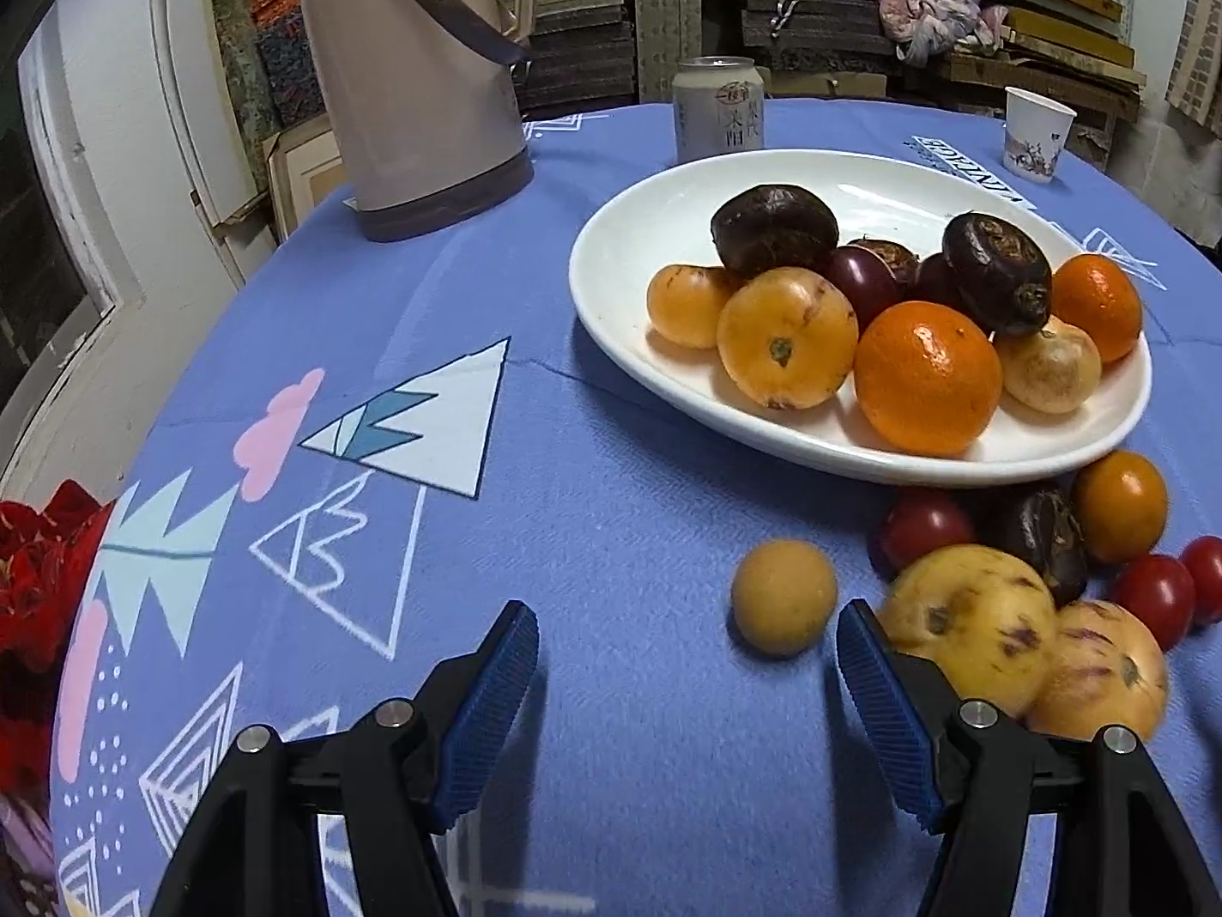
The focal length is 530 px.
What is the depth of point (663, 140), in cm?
40.1
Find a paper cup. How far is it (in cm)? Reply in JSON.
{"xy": [1037, 135], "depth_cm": 32.8}
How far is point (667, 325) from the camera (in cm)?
18.0
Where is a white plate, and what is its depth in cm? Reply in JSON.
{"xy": [619, 290], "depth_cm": 20.9}
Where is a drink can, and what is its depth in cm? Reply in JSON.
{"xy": [718, 106], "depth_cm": 29.1}
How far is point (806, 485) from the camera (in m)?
0.166
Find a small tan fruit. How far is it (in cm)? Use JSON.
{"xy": [783, 595], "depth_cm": 12.1}
